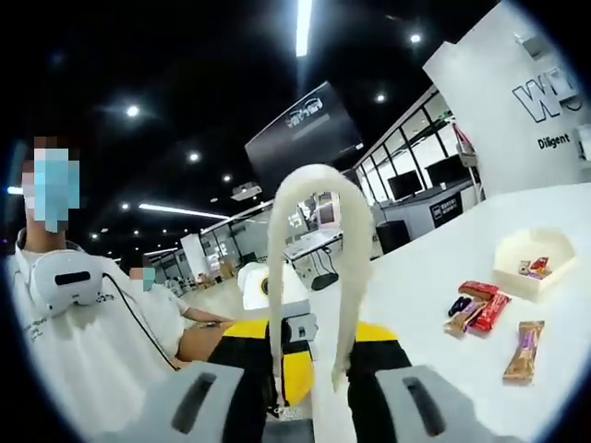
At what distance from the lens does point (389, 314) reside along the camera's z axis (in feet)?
1.054

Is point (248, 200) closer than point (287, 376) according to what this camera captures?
No

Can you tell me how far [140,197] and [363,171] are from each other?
5.838 m

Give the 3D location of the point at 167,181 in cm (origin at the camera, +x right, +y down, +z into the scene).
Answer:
(-259.0, -95.3, 285.4)

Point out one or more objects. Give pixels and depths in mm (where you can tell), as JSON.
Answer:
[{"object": "cream container", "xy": [528, 268]}, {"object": "white table", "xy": [443, 277], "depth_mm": 343}]

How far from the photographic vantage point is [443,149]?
2.692 m

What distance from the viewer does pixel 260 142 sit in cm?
92.9

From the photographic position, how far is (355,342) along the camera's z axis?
0.261ft

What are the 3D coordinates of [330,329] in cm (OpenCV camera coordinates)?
(4.7, 19.7, 35.7)

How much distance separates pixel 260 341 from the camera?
0.249 feet

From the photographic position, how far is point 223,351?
65 millimetres

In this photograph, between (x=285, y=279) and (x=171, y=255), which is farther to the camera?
(x=171, y=255)

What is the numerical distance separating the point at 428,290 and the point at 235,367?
394 mm

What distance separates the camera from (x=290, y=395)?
0.089 metres

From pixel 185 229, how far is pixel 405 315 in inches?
221.63

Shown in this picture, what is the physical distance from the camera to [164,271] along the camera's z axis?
4.665m

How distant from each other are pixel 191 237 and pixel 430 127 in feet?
20.549

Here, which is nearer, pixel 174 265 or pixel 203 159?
pixel 203 159
